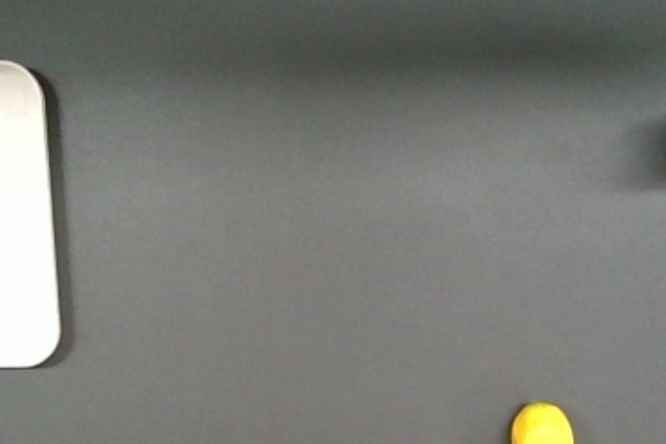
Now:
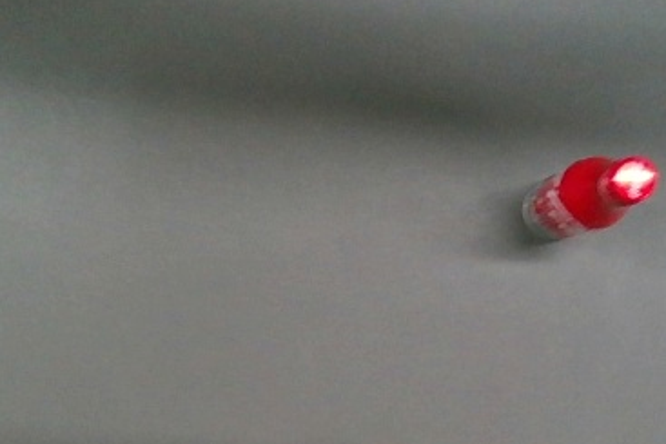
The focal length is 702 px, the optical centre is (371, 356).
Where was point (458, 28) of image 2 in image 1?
out of view
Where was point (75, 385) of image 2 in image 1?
[245, 360]
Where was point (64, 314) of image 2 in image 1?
[228, 292]
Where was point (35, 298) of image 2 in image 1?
[199, 280]
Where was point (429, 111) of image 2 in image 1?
[565, 51]
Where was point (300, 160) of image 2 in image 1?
[442, 115]
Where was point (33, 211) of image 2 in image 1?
[190, 196]
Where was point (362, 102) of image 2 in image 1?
[497, 50]
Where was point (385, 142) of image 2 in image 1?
[524, 87]
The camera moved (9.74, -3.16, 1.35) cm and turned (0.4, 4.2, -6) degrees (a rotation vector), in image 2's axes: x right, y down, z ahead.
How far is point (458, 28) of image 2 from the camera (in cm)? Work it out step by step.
Match in image 1: out of view, so can't triangulate
Depth by eye ≈ 57.6 cm
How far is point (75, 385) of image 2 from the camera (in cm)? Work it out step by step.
Match in image 1: (245, 360)
Lens distortion: small
With the camera's turn undone = (245, 360) rotated by (-0.4, -4.2, 6) degrees = (191, 349)
Shift in x = 191 − 75 = 116 px
Pixels from centre = 191 − 371 = -180 px
Depth = (focal length × move right − pixels from centre × move ahead) ÷ shift = (702 × 9.74 − (-180) × 1.35) ÷ 116 = (6837.48 − (-243)) ÷ 116 = 7080.48 ÷ 116 = 61.0 cm
